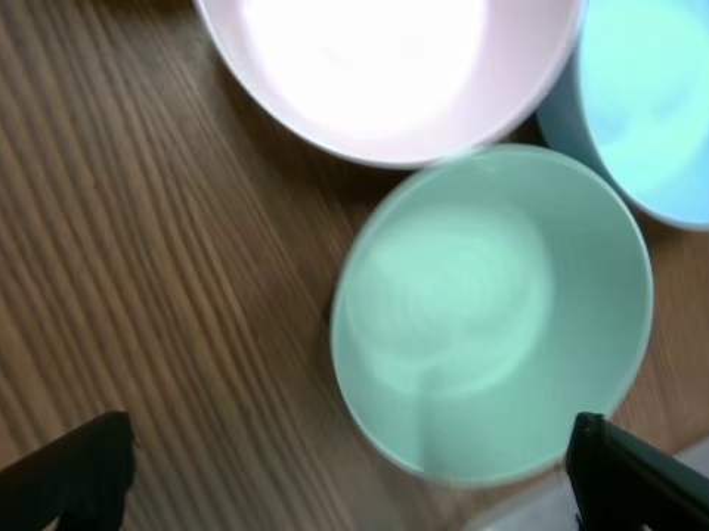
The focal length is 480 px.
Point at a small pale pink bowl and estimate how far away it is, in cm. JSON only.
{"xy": [401, 81], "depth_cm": 18.7}
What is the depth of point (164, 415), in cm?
19.1
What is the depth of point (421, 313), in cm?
20.6
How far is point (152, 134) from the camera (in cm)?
17.3
